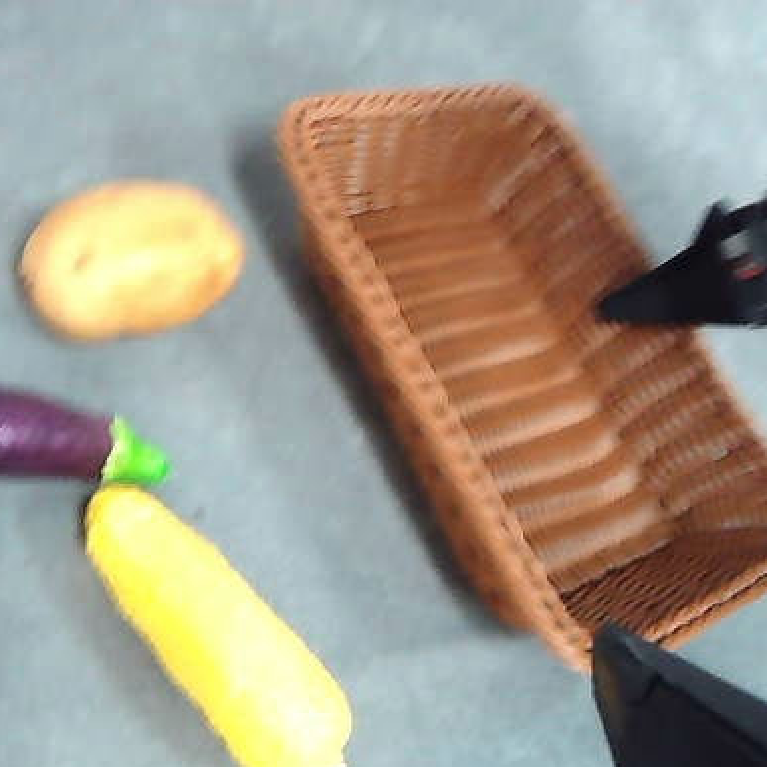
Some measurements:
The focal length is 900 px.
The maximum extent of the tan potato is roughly 9.5 cm.
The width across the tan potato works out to 6.1 cm.
